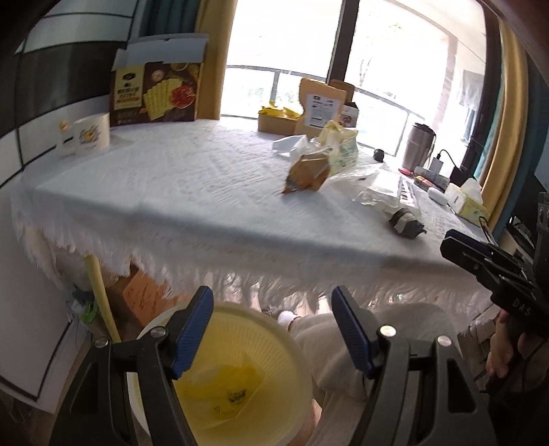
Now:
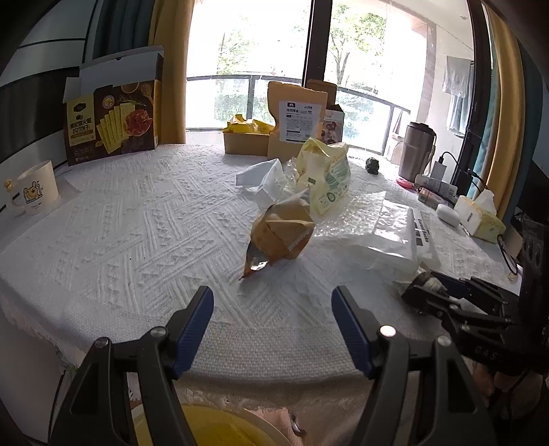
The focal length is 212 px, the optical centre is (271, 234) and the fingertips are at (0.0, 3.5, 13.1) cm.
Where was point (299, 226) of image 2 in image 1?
[323, 162]
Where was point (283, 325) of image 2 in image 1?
[311, 217]
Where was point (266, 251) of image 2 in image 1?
[298, 182]
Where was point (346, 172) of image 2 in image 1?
[355, 148]
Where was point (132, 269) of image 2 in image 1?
[201, 183]
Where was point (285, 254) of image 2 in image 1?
[311, 183]
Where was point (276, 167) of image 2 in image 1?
[304, 139]
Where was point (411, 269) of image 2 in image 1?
[395, 206]
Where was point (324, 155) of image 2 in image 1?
[340, 132]
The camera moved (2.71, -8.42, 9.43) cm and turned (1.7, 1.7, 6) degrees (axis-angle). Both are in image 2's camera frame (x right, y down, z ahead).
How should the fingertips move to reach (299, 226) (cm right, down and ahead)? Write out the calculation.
Match in image 1: (323, 162)
Lens distortion: too large to triangulate
Depth by eye ≈ 17.1 cm
Right of the camera = (x − centre x) × depth ÷ focal length = (299 − 271) × 17.1 ÷ 212 = 2.3 cm
Down from the camera = (y − centre y) × depth ÷ focal length = (226 − 234) × 17.1 ÷ 212 = -0.6 cm
Offset = (right, down, depth) − fingertips = (2.3, -0.6, 17.1) − (0.0, 3.5, 13.1) = (2.3, -4.1, 4.0) cm
Between the fingers? no
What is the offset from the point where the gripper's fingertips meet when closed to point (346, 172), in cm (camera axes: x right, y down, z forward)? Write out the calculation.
Match in image 1: (355, 148)
Lens distortion: too large to triangulate
Depth by eye ≈ 28.2 cm
Right of the camera ≈ 10.9 cm
Down from the camera ≈ -8.9 cm
Offset = (right, down, depth) − fingertips = (10.9, -8.9, 28.2) − (0.0, 3.5, 13.1) = (10.9, -12.4, 15.1) cm
Between the fingers? no
